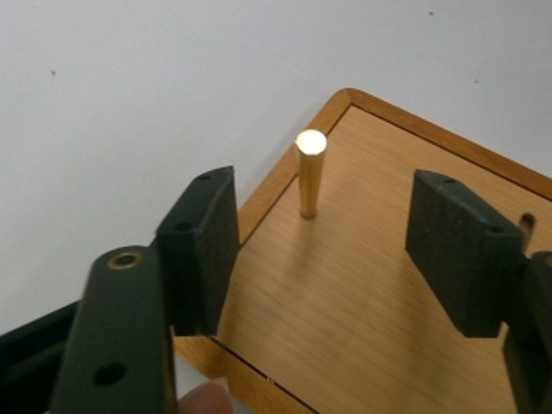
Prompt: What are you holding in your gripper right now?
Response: Nothing.

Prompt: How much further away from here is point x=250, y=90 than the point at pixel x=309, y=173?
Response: approx. 75 millimeters

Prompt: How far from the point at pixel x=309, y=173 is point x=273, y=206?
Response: approx. 29 millimeters

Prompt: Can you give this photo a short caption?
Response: A robot gripper's open jaws hover above a bordered wooden board on a pale surface.

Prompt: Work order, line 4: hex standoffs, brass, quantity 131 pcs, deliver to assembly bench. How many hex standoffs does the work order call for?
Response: The work order calls for 131 pieces.

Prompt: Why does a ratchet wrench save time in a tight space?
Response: Its mechanism lets you swing the handle back without lifting the tool off the fastener.

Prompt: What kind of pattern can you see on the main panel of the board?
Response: It has a fine, streaky wood-grain pattern.

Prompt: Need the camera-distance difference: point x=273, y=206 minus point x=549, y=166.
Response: approx. -25 millimeters

